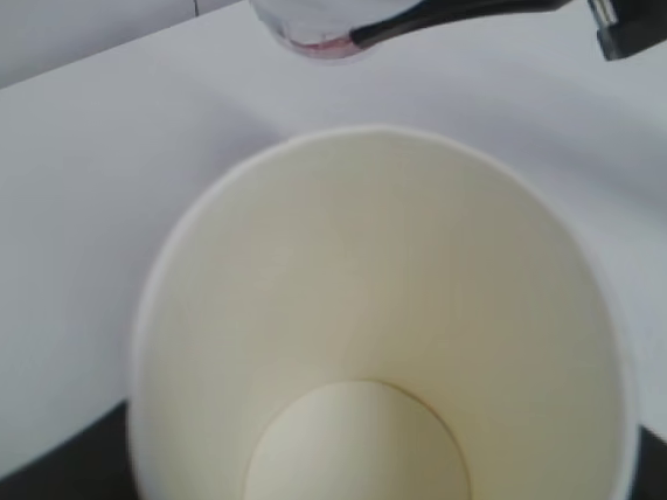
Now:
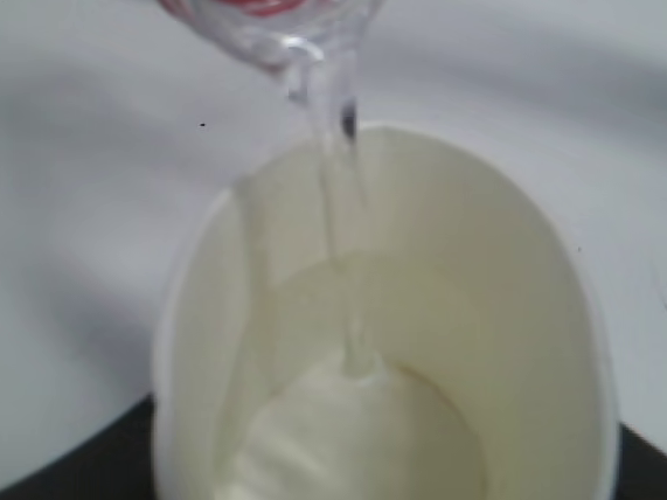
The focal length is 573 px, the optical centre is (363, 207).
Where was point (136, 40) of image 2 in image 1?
[281, 83]
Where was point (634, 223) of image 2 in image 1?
out of view
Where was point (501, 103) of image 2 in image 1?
[603, 189]
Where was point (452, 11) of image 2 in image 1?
[565, 93]
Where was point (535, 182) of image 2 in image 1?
[628, 272]
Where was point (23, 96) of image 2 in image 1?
[186, 119]
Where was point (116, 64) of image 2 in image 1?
[263, 103]
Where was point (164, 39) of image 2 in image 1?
[304, 85]
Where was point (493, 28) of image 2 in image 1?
[603, 116]
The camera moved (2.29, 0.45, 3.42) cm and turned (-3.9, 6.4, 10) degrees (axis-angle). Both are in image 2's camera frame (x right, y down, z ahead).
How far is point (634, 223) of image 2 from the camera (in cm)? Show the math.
Match in image 1: out of view, so can't triangulate
Depth ≈ 31.0 cm
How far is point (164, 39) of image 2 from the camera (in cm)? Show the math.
Match in image 1: (304, 85)
Lens distortion: small
Corrected for the turn = (304, 85) rotated by (3.9, -6.4, -10) degrees = (212, 59)
Parallax in x = 212 - 164 = 48 px
Pixels from centre = 212 - 363 = -151 px
Depth = (focal length · move right - pixels from centre · move ahead) / parallax = (573 · 2.29 - (-151) · 3.42) / 48 = (1312.17 - (-516.42)) / 48 = 1828.59 / 48 = 38.1 cm
